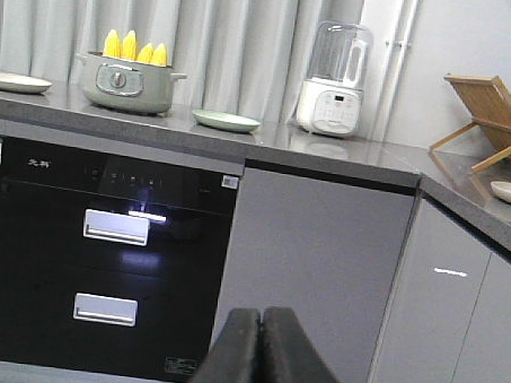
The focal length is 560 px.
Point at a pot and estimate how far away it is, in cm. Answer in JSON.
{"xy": [120, 84], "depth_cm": 144.7}
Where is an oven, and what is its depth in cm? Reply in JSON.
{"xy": [114, 242], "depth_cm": 147.4}
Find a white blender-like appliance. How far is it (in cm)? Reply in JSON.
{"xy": [333, 87], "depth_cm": 181.0}
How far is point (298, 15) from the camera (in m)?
1.956
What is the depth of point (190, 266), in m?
1.503
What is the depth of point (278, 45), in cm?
193.9
